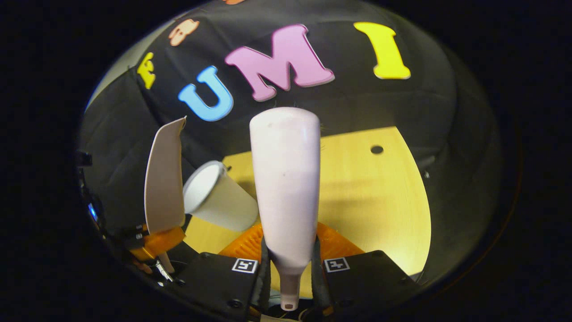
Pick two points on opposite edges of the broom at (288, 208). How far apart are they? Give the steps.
True size: about 3.8 cm
Edges: (258, 211), (318, 207)
Size in pixels = sqrt((318 - 258)^2 + (211 - 207)^2) = 60 px
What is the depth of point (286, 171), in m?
0.07
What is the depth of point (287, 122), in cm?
7.0
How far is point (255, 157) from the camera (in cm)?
8.1
